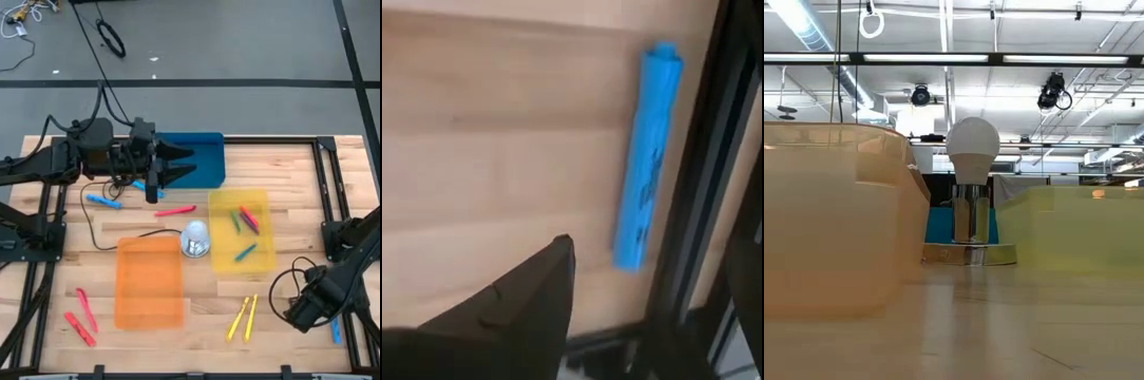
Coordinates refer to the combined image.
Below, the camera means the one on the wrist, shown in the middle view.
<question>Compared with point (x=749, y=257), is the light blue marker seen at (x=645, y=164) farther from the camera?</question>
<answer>Yes.</answer>
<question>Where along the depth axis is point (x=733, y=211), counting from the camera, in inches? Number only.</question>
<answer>9.0</answer>
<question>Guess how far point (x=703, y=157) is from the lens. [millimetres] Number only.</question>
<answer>186</answer>
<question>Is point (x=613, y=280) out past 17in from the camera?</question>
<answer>No.</answer>
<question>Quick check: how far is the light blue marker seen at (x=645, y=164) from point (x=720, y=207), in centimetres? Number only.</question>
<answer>7.3</answer>
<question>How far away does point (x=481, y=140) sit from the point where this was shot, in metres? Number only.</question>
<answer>0.167</answer>
